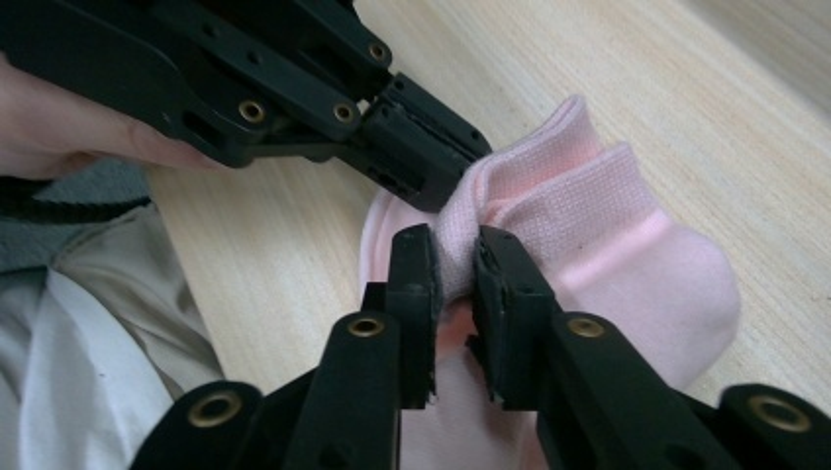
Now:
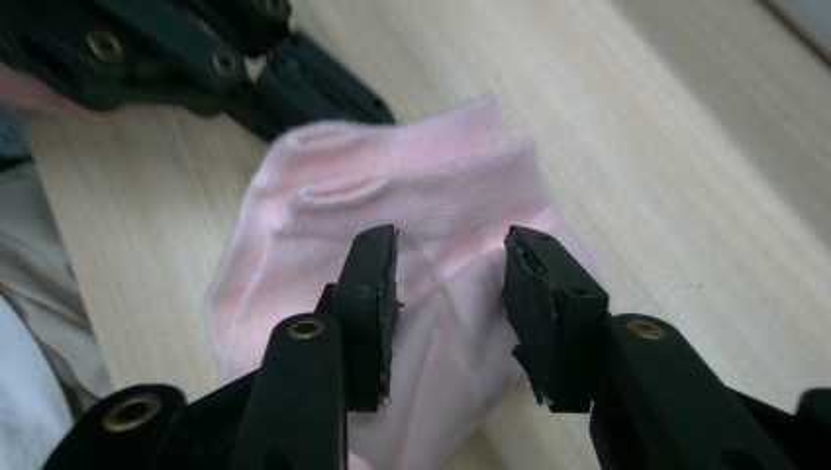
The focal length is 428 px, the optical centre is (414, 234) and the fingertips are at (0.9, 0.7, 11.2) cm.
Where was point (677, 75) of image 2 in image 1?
[776, 77]
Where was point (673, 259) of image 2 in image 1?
[793, 270]
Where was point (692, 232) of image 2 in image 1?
[811, 240]
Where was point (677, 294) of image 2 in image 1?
[803, 308]
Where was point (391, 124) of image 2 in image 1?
[489, 153]
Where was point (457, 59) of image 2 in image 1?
[539, 83]
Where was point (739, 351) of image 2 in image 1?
out of view
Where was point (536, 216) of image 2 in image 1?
[644, 223]
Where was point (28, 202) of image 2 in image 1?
[140, 243]
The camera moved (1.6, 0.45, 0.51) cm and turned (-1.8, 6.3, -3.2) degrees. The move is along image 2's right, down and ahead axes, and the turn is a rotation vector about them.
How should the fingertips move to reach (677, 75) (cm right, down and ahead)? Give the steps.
Same point in image 1: (776, 77)
Lens distortion: small
Without the rotation = (776, 77) rotated by (1.8, -6.3, 3.2) degrees = (713, 93)
Parallax in x = 713 - 677 = 36 px
Pixels from centre = 713 - 414 = 299 px
Depth = (focal length * move right - pixels from centre * move ahead) / parallax = (428 * 1.6 - 299 * 0.51) / 36 = (684.8 - 152.49) / 36 = 532.31 / 36 = 14.8 cm
Right of the camera = (x - centre x) * depth / focal length = (677 - 414) * 14.8 / 428 = 9.1 cm
Down from the camera = (y - centre y) * depth / focal length = (75 - 234) * 14.8 / 428 = -5.5 cm
From the fingertips = (right, down, depth) - fingertips = (9.1, -5.5, 14.8) - (0.9, 0.7, 11.2) = (8.2, -6.2, 3.6) cm
Would closing now pinch that exact spot? no
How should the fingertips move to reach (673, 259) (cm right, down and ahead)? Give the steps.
Same point in image 1: (793, 270)
Lens distortion: small
Without the rotation = (793, 270) rotated by (1.8, -6.3, 3.2) degrees = (713, 272)
Parallax in x = 713 - 673 = 40 px
Pixels from centre = 713 - 414 = 299 px
Depth = (focal length * move right - pixels from centre * move ahead) / parallax = (428 * 1.6 - 299 * 0.51) / 40 = (684.8 - 152.49) / 40 = 532.31 / 40 = 13.3 cm
Right of the camera = (x - centre x) * depth / focal length = (673 - 414) * 13.3 / 428 = 8.0 cm
Down from the camera = (y - centre y) * depth / focal length = (259 - 234) * 13.3 / 428 = 0.8 cm
From the fingertips = (right, down, depth) - fingertips = (8.0, 0.8, 13.3) - (0.9, 0.7, 11.2) = (7.1, 0.1, 2.1) cm
Would closing now pinch that exact spot? no
